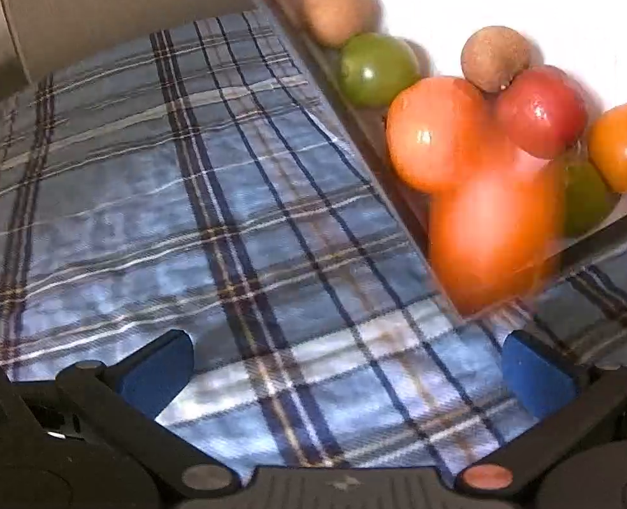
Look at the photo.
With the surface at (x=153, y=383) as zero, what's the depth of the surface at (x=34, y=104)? 206 mm
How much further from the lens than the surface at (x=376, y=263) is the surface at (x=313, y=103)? 105 mm
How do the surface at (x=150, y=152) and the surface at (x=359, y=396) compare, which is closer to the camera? the surface at (x=359, y=396)
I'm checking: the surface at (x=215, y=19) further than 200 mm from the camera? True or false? true
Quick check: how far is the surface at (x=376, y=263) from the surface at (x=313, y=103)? 146 mm
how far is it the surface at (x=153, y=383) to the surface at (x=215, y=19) 336 mm
